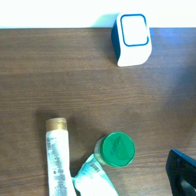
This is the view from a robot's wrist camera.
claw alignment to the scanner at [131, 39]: 13.2 centimetres to the right / 0.8 centimetres up
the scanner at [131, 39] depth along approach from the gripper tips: 40.8 centimetres
